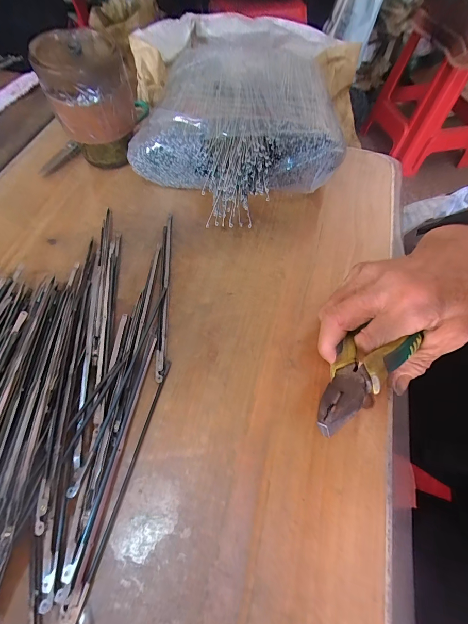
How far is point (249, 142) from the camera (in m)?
0.306
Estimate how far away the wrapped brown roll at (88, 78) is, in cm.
31.4
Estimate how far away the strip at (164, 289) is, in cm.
28.3
